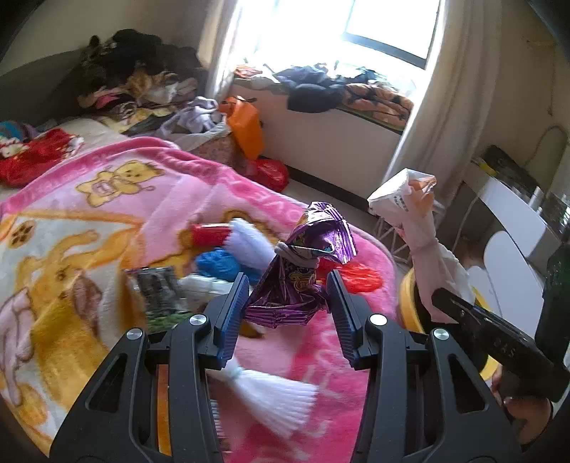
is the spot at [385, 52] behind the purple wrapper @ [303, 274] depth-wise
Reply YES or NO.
YES.
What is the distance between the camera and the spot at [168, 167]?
I'd say 0.472 metres.
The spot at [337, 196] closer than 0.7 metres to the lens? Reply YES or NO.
NO.
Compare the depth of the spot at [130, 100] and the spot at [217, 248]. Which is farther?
The more distant is the spot at [130, 100].
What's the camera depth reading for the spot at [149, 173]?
That's 0.432 metres.
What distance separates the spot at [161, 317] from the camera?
Roughly 0.169 metres.
